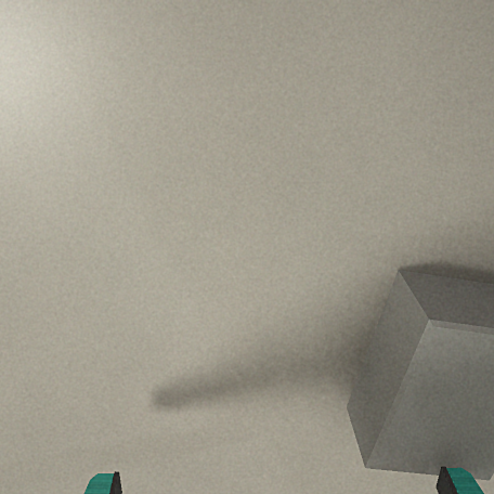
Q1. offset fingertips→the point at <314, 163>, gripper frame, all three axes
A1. Right: 0.2 inches; up: 2.2 inches; forward: 0.8 inches

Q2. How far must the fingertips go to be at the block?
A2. About 1.5 inches

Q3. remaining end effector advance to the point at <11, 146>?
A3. About 0.8 inches

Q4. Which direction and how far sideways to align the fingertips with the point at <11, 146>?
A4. Left: 1.8 inches

